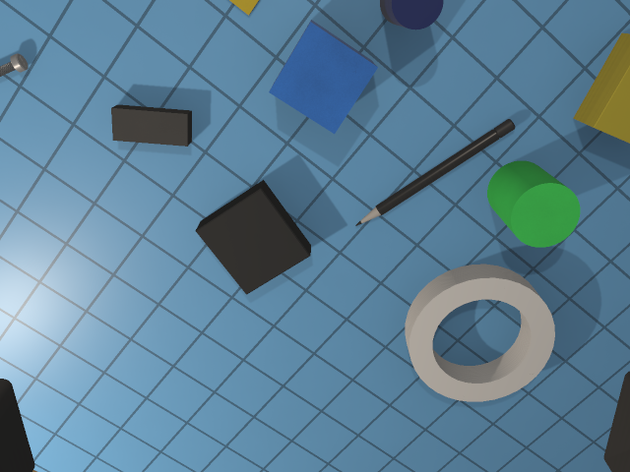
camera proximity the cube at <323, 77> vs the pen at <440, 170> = The cube.
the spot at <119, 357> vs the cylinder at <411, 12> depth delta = 0.160 meters.
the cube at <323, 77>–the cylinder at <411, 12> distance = 0.063 meters.
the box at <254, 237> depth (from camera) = 0.414 meters.
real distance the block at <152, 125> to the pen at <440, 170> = 0.203 meters.
